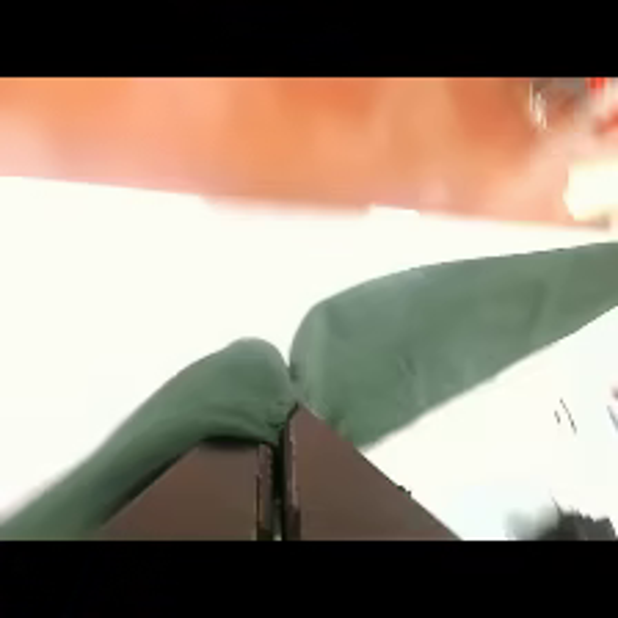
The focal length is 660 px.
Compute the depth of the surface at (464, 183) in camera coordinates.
Depth: 54.2 in.
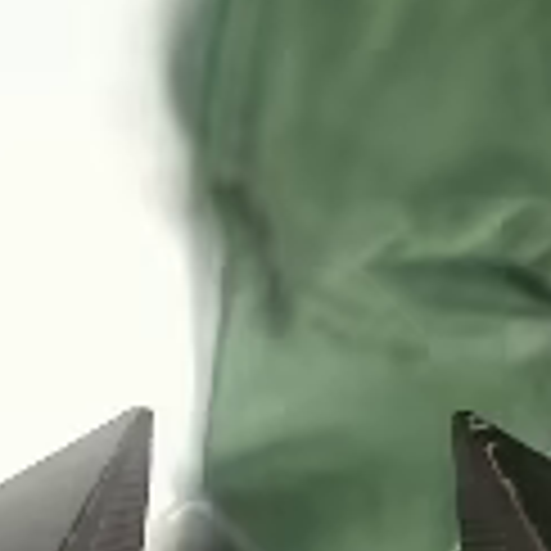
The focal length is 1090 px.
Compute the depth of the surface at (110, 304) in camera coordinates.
Depth: 8.2 in.
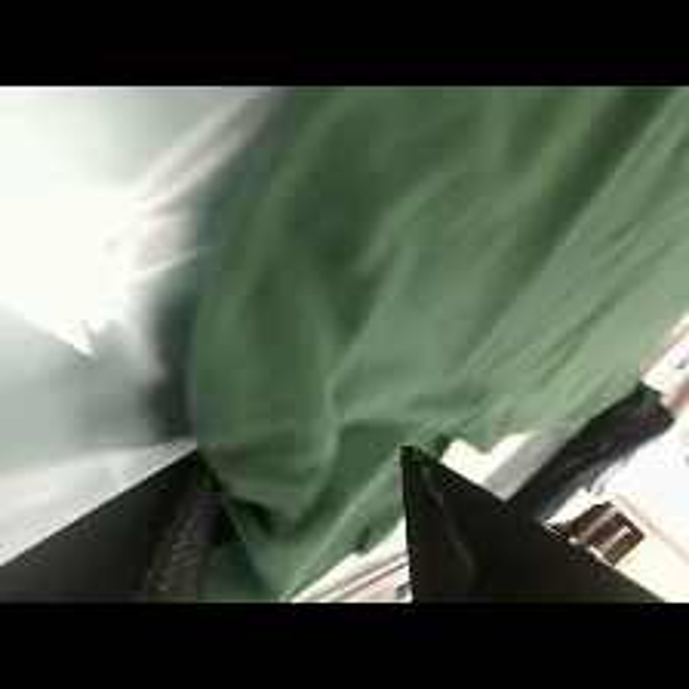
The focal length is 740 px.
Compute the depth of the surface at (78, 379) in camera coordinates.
Depth: 5.1 in.
